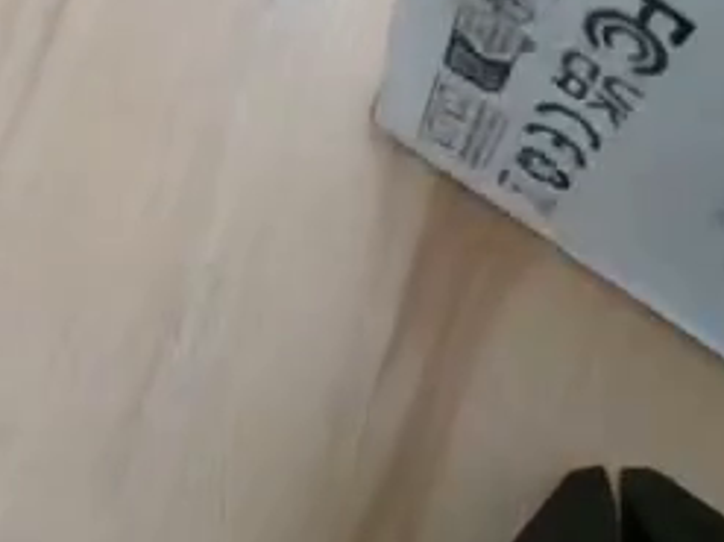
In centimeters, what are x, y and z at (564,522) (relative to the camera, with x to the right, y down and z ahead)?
(1.9, 2.3, 8.5)

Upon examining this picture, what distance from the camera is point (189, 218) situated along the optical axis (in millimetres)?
104

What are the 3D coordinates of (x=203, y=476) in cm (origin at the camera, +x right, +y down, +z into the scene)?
(-1.6, 2.1, 9.8)

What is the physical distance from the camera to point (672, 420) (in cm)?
10.0

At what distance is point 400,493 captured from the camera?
9.9cm

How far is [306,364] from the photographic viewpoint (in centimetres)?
10.0

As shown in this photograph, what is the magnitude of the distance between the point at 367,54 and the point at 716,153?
0.169 ft

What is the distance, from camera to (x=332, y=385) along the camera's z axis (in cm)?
10.0

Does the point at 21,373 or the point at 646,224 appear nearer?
the point at 646,224

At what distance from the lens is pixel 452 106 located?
88 mm

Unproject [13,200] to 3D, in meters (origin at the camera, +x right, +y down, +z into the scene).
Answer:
(-0.036, -0.007, 0.107)

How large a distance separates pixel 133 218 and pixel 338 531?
0.128ft

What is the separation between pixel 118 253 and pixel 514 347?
0.042 m

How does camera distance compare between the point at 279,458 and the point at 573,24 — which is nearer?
the point at 573,24

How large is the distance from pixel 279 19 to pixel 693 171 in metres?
0.056

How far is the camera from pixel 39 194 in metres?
0.107

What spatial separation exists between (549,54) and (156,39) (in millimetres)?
55

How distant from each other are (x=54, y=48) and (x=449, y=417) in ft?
0.192

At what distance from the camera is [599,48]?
64mm

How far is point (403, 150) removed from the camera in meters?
0.104

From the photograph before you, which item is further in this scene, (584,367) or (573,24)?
(584,367)
